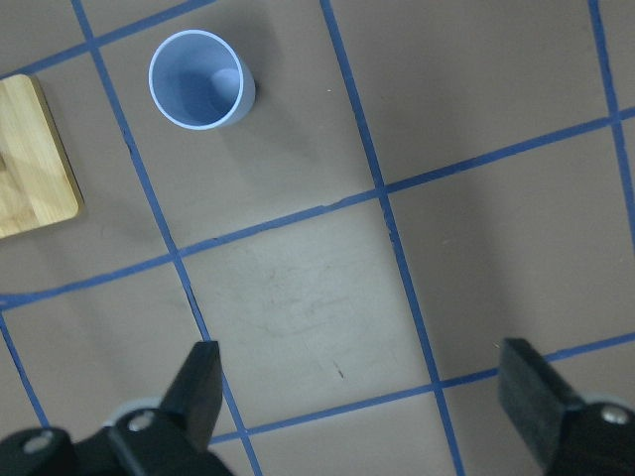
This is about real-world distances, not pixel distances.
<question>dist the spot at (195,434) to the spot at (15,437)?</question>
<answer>38 millimetres.</answer>
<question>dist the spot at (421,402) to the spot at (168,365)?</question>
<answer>297 millimetres.</answer>
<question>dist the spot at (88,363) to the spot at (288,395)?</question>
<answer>240 millimetres.</answer>
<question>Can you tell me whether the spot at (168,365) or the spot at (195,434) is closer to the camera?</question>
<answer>The spot at (195,434).</answer>
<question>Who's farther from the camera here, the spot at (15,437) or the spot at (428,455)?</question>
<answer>The spot at (428,455).</answer>
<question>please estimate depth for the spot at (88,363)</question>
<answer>550 millimetres.</answer>
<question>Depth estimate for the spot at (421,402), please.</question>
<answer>534 millimetres.</answer>
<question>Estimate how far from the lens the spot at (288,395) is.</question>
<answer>543 millimetres.</answer>
